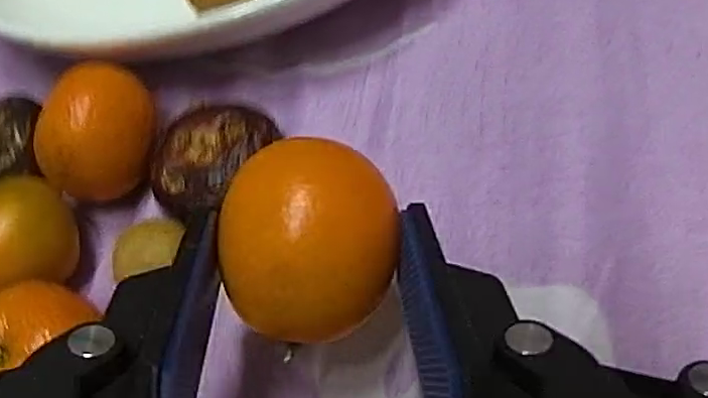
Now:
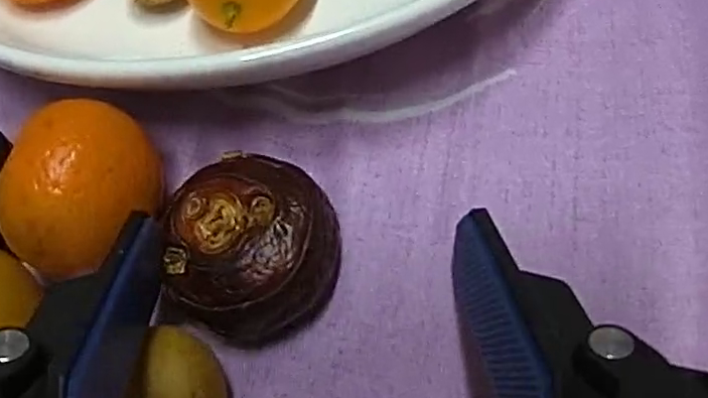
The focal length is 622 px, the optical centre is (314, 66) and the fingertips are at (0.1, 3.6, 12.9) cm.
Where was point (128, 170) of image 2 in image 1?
[128, 110]
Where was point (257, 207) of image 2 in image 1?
[228, 128]
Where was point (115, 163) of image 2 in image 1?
[117, 103]
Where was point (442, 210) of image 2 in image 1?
[375, 132]
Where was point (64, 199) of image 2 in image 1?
[82, 130]
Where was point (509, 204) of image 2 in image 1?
[428, 121]
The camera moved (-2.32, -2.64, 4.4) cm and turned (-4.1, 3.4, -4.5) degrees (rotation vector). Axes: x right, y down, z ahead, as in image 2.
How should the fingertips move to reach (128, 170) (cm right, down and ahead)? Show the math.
Match in image 1: (128, 110)
Lens distortion: small
Corrected for the turn = (128, 110) rotated by (4.1, -3.4, 4.5) degrees = (86, 49)
Shift in y = 49 - 170 = -121 px
Pixels from centre = 49 - 66 = -17 px
Depth = (focal length * move down - pixels from centre * move ahead) / shift = (622 * (-2.64) - (-17) * 4.4) / (-121) = (-1642.08 - (-74.8)) / (-121) = -1567.28 / (-121) = 13.0 cm
Right of the camera ~ -4.1 cm
Down from the camera ~ 2.3 cm
From the fingertips = (right, down, depth) - fingertips = (-4.1, 2.3, 13.0) - (0.1, 3.6, 12.9) = (-4.2, -1.3, 0.1) cm
Would the fingertips close on that exact spot? maybe
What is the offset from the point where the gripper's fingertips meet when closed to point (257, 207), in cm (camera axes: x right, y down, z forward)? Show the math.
Match in image 1: (228, 128)
Lens distortion: small
Corrected for the turn = (228, 128) rotated by (4.1, -3.4, 4.5) degrees = (188, 75)
Shift in y = 75 - 207 = -132 px
Pixels from centre = 75 - 66 = 9 px
Depth = (focal length * move down - pixels from centre * move ahead) / shift = (622 * (-2.64) - 9 * 4.4) / (-132) = (-1642.08 - 39.6) / (-132) = -1681.68 / (-132) = 12.7 cm
Right of the camera = (x - centre x) * depth / focal length = (257 - 314) * 12.7 / 622 = -1.2 cm
Down from the camera = (y - centre y) * depth / focal length = (207 - 66) * 12.7 / 622 = 2.9 cm
From the fingertips = (right, down, depth) - fingertips = (-1.2, 2.9, 12.7) - (0.1, 3.6, 12.9) = (-1.3, -0.7, -0.2) cm
Would the fingertips close on that exact spot? yes
